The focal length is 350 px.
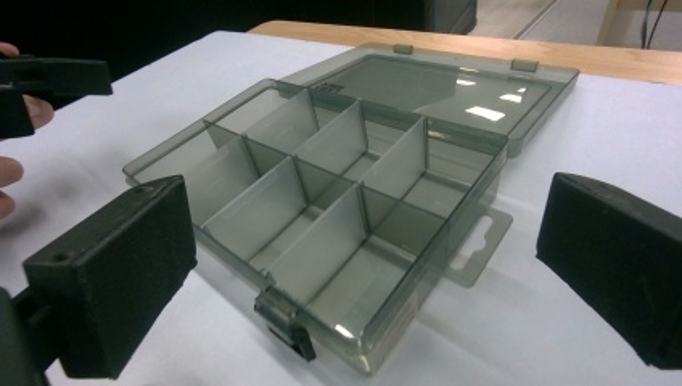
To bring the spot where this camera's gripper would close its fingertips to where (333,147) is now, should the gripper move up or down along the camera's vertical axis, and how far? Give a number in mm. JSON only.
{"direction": "up", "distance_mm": 36}

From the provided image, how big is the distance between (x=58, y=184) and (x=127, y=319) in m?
0.32

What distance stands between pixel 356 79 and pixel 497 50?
168 mm

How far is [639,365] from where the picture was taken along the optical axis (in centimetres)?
13.2

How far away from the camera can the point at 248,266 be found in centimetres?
14.6

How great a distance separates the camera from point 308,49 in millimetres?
423

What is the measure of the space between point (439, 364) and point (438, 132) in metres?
0.12

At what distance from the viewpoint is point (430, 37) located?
0.44 meters

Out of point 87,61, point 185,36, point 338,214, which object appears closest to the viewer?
point 338,214

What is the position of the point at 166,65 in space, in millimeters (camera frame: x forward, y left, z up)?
(479, 240, 176)

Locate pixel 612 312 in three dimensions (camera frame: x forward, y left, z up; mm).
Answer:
(62, -49, -22)

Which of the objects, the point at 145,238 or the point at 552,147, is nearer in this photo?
the point at 145,238

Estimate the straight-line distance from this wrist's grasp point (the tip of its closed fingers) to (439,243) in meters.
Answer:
0.04

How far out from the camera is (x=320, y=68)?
0.35 m

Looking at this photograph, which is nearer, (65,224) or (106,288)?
(106,288)

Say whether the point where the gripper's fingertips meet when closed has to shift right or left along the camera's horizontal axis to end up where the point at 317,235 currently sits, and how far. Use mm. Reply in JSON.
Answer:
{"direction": "left", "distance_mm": 19}

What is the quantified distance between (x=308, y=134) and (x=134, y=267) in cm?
21.6

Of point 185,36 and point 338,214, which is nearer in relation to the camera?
point 338,214

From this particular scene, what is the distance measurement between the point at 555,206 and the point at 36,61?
30.5cm

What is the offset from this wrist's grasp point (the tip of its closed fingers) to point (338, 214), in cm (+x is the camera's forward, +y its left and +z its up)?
(5.6, 1.0, -0.4)

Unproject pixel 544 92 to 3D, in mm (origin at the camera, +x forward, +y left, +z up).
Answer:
(269, -158, 78)

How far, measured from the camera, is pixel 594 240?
65mm

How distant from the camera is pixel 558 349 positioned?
14.1cm

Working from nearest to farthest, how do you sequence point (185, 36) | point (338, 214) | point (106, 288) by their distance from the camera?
1. point (106, 288)
2. point (338, 214)
3. point (185, 36)

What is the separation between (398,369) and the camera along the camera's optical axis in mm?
147

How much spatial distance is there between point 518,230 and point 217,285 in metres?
0.17

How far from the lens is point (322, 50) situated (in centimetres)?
41.2
